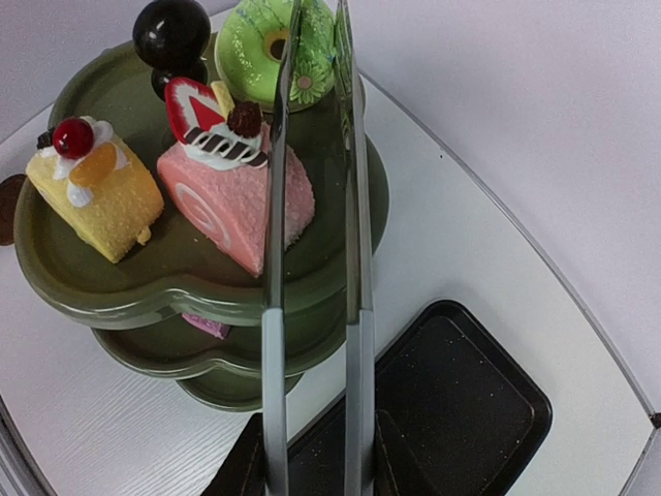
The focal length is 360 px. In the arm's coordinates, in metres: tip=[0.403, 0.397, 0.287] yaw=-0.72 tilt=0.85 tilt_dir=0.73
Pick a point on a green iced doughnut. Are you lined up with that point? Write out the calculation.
Green iced doughnut: at (252, 41)
Spot straight below the gripper: (285, 396)
Error right in the image ≈ -0.029 m
Error up in the image ≈ 0.147 m
Image right, in the arm's axes = (cos(yaw), sin(yaw)) = (cos(-0.72), sin(-0.72)) = (0.752, -0.659)
Image up, in the arm's axes = (-sin(yaw), cos(yaw)) = (0.659, 0.752)
Move = error right × image right + error up × image up = -0.029 × (0.752, -0.659) + 0.147 × (0.659, 0.752) = (0.075, 0.130) m
Target = tip + move = (0.403, 0.397) + (0.075, 0.130) = (0.478, 0.527) m
Distance to move = √(0.075² + 0.130²) = 0.150 m
Lined up (within 0.02 m)? 0.150 ≥ 0.02, so no
